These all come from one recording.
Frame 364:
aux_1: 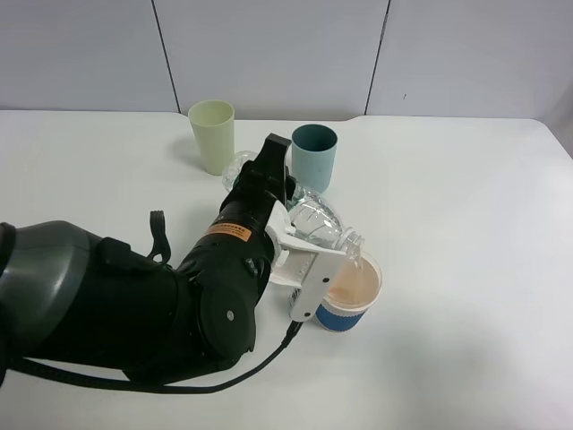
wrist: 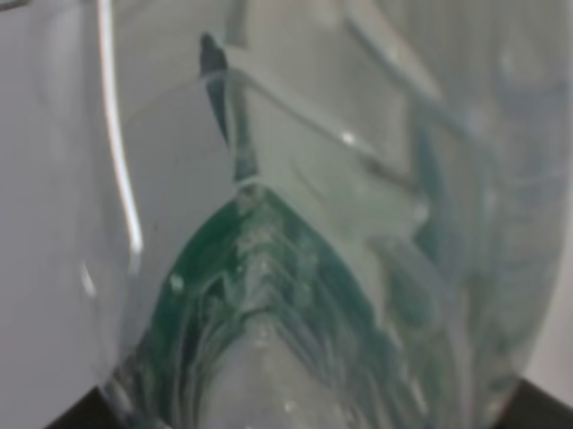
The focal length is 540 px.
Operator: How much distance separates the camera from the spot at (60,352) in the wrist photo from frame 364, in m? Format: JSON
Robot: {"value_m": 0.293}
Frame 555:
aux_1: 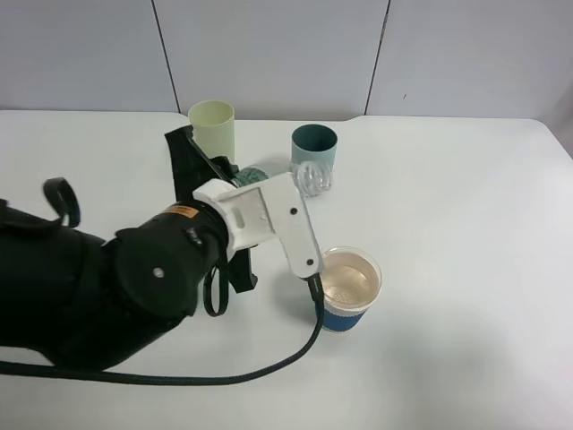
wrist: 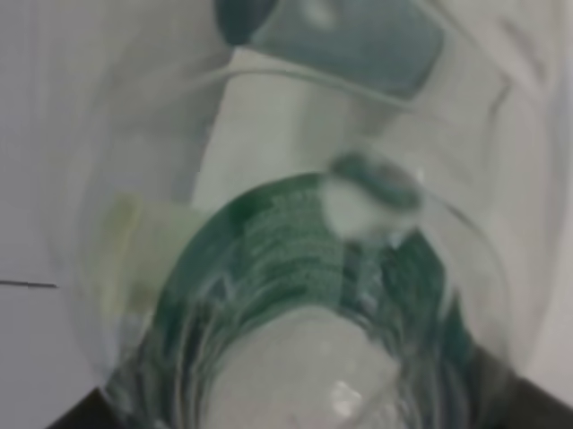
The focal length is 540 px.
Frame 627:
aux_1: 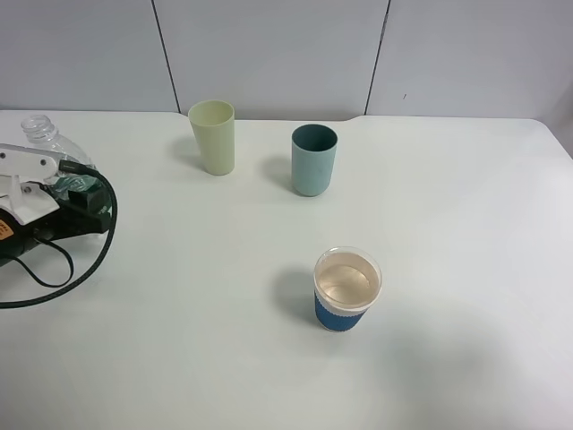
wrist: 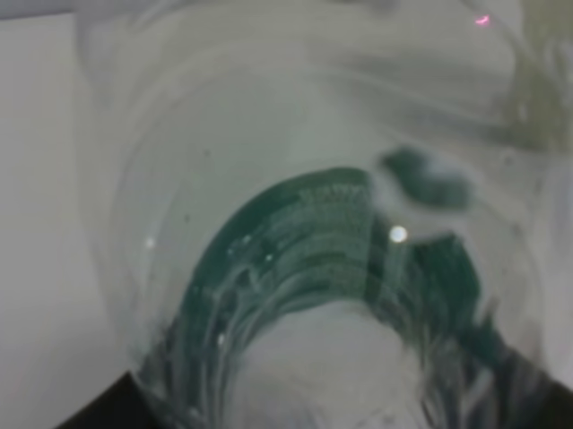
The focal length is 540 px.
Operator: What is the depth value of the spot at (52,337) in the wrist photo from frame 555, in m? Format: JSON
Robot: {"value_m": 0.539}
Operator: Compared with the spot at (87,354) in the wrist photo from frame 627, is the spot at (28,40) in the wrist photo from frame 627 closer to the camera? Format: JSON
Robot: {"value": false}
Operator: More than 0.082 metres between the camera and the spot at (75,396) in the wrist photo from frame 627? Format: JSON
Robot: {"value": true}
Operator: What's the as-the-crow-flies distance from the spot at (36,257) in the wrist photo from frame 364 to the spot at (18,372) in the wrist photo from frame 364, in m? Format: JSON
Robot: {"value_m": 0.061}
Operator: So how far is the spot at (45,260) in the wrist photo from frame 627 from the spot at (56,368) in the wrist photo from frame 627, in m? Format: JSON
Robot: {"value_m": 0.048}
